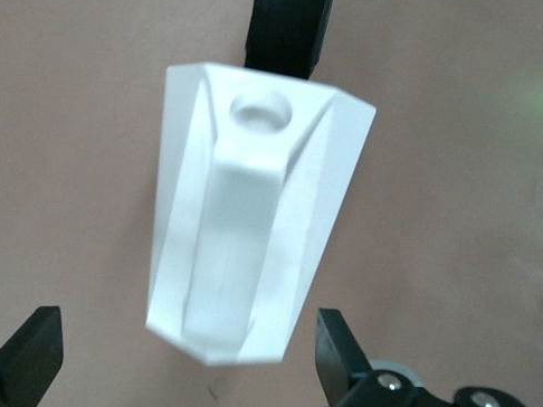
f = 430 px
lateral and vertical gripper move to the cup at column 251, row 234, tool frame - 26 mm right, 31 mm up.
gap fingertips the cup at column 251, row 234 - 51 mm.
